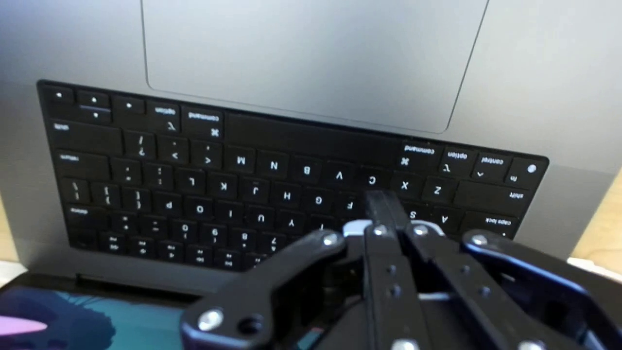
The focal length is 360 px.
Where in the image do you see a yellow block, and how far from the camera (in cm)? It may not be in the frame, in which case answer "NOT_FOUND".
NOT_FOUND

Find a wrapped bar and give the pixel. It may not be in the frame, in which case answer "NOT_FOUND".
NOT_FOUND

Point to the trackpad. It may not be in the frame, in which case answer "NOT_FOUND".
[311, 63]

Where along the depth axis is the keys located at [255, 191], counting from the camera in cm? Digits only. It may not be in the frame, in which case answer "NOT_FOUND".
21.4

